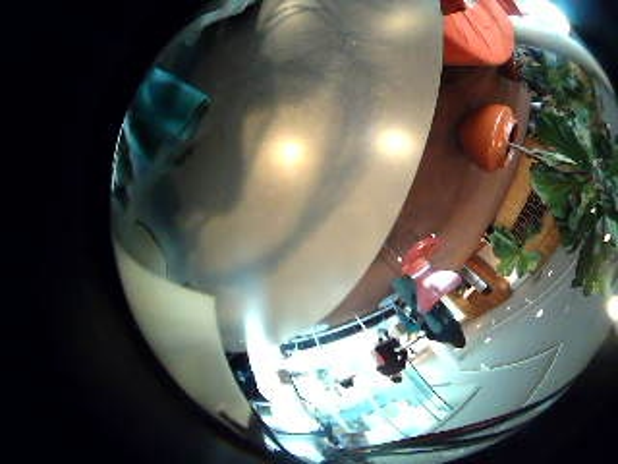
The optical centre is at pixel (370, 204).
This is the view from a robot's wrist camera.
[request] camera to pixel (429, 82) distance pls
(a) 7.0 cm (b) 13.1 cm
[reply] (a) 7.0 cm
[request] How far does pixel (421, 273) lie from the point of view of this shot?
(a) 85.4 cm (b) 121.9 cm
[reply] (b) 121.9 cm
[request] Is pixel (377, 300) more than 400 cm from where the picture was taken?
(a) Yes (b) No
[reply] (b) No
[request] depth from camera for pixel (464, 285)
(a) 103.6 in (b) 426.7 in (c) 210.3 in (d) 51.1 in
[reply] (c) 210.3 in
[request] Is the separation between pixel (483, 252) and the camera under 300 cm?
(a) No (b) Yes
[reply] (a) No
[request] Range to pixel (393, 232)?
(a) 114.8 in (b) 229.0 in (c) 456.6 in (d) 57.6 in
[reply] (d) 57.6 in
